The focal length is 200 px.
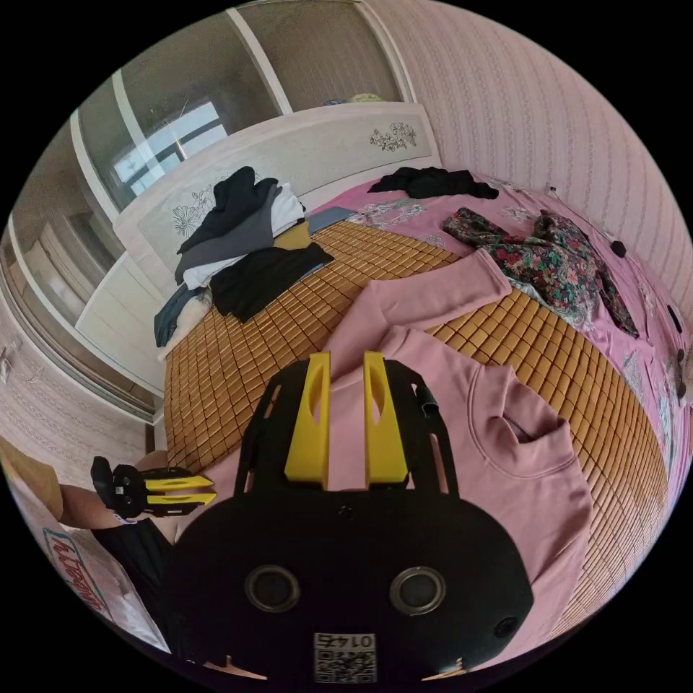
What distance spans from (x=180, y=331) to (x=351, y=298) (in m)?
0.695

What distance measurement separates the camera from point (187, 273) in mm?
483

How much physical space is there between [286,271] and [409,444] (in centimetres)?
60.9

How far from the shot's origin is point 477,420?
0.858 ft

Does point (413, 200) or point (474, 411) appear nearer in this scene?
point (474, 411)

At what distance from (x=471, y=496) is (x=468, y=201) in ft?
3.779

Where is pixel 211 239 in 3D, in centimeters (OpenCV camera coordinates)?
(-40.2, -33.8, 46.6)

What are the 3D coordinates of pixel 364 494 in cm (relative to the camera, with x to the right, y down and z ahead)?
(0.5, 3.9, 4.8)

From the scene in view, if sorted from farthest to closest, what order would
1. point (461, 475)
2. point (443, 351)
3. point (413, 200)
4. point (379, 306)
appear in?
point (413, 200) → point (379, 306) → point (443, 351) → point (461, 475)

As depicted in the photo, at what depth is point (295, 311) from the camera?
537 mm

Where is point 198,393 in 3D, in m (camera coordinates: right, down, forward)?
(-0.419, 0.113, 0.473)

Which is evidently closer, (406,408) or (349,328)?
(406,408)

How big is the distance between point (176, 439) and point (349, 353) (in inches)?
20.89

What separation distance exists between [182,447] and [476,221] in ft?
3.750

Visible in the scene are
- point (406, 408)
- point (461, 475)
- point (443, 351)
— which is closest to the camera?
point (406, 408)

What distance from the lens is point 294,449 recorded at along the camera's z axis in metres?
0.066

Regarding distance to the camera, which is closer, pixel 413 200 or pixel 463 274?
pixel 463 274

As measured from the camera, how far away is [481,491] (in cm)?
21.2

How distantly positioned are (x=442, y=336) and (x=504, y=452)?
0.239 m

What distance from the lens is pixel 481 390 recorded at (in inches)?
11.02

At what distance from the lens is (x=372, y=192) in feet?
3.313

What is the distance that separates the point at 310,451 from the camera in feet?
0.215

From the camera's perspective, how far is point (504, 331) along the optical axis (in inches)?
13.53
